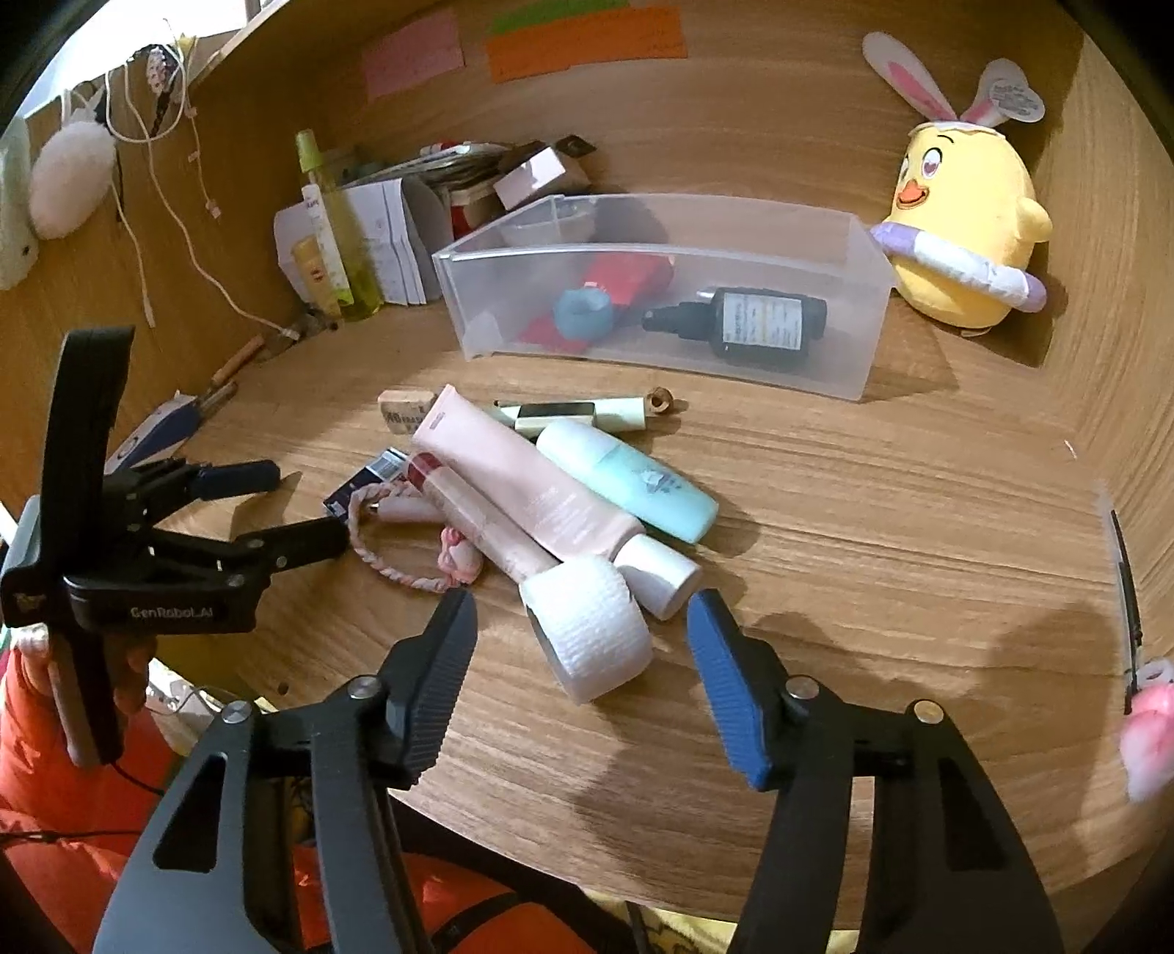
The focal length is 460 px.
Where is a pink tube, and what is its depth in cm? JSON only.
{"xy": [529, 485], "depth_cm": 16.7}
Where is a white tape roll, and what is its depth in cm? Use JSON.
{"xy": [595, 632], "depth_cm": 11.0}
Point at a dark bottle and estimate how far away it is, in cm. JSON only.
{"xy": [764, 323], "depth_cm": 20.3}
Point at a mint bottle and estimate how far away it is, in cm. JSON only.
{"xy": [632, 481], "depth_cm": 15.8}
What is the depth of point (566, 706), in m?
0.129
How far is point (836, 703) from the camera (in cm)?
6.6
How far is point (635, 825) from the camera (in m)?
0.099
